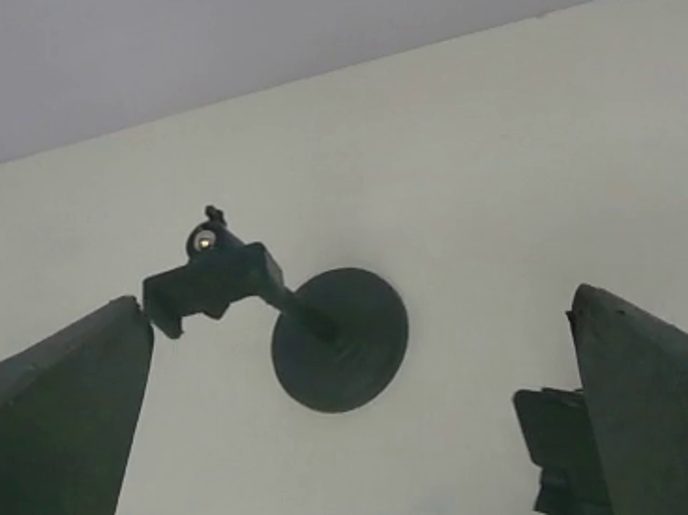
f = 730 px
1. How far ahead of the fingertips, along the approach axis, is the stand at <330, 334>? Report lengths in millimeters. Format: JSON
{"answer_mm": 199}
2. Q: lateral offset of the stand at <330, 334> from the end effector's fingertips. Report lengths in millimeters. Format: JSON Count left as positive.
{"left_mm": 26}
